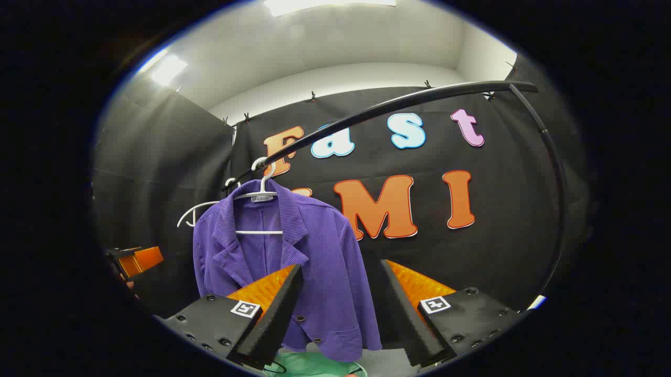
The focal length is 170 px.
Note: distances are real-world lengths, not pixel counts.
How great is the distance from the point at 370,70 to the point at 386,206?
177.7 cm

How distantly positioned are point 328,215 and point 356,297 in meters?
0.255

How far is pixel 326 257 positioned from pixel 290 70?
8.005 ft

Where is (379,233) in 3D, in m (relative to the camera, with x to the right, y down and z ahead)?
(0.198, 0.215, 0.735)

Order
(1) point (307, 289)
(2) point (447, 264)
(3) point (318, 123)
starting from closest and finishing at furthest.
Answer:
(1) point (307, 289) → (2) point (447, 264) → (3) point (318, 123)

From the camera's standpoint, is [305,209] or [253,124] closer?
[305,209]

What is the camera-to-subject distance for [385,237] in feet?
2.380

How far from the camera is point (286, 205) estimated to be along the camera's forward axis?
0.357 metres

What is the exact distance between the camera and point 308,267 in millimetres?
341

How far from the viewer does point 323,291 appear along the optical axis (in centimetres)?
32.3

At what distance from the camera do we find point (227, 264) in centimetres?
31.2

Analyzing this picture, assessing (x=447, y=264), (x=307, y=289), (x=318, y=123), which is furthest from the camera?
(x=318, y=123)

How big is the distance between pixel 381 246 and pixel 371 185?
1.081 feet

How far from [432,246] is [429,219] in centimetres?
14.9

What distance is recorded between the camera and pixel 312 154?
888mm

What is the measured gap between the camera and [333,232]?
0.370m

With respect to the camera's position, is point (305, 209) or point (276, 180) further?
point (276, 180)

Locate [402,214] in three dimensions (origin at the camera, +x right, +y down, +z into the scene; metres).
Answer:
(0.300, 0.115, 0.715)

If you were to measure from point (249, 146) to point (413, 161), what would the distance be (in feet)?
3.485

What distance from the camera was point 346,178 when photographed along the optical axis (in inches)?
32.06

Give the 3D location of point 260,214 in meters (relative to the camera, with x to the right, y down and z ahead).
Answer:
(-0.192, 0.063, 0.392)

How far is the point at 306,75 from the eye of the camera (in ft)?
5.238

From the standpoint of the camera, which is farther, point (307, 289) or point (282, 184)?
point (282, 184)
